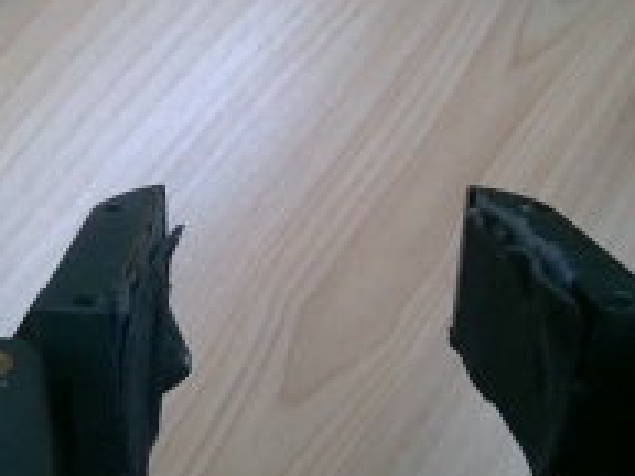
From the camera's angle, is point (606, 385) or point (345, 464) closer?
point (606, 385)

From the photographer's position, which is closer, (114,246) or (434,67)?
(114,246)

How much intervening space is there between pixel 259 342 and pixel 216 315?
1.3 centimetres

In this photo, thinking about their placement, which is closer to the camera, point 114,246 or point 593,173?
point 114,246

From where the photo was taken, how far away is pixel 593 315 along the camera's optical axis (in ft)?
0.254

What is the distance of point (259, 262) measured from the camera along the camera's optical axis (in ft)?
0.615

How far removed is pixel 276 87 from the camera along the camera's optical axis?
205mm

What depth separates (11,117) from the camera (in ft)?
0.599

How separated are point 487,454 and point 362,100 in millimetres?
102

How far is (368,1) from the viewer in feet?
0.732

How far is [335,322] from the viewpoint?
0.616 ft

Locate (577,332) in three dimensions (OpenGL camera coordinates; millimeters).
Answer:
(27, -10, -78)

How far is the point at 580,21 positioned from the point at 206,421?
0.174 m

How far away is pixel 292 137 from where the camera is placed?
201mm

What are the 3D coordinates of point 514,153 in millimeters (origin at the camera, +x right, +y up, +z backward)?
(57, 25, -218)

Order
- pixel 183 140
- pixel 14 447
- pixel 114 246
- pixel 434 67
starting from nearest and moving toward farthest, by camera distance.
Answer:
pixel 14 447
pixel 114 246
pixel 183 140
pixel 434 67

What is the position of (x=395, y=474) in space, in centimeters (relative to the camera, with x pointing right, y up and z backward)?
(1.9, -5.8, -17.9)

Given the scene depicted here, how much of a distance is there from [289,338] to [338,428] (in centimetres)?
2.5

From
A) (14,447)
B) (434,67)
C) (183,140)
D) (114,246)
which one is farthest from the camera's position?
(434,67)

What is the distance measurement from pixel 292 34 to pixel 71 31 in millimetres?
64

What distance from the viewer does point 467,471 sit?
18.4cm

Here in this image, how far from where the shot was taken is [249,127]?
0.653 feet

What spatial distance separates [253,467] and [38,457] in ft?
0.389
